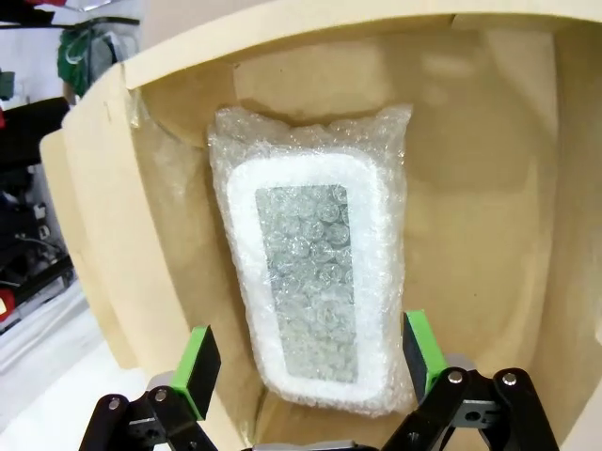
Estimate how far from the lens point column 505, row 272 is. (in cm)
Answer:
Around 17.7 centimeters.
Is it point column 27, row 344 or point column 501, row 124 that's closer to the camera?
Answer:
Point column 501, row 124.
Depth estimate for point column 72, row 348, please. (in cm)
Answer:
Around 108.7 centimeters.
